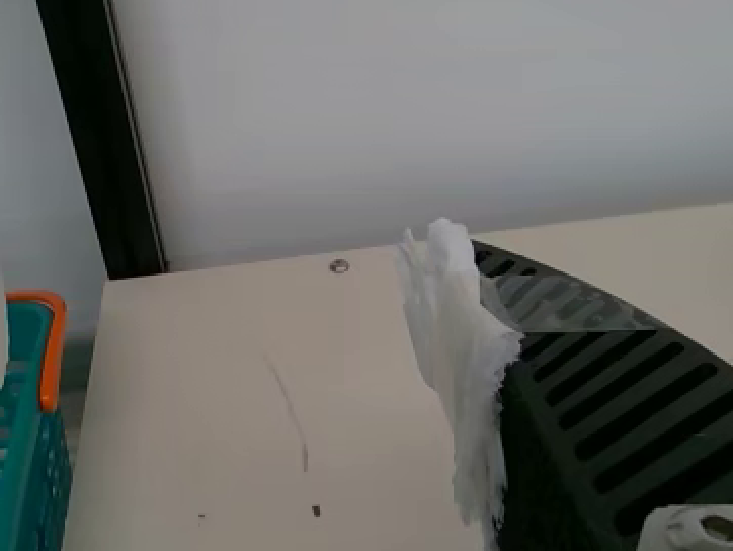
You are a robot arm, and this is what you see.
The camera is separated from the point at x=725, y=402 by 9.3 cm.
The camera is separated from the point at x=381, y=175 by 60.8 cm.
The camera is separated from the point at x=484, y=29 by 55.8 cm.
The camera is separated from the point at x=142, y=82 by 53.5 cm.
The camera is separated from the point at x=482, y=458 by 10.4 cm.
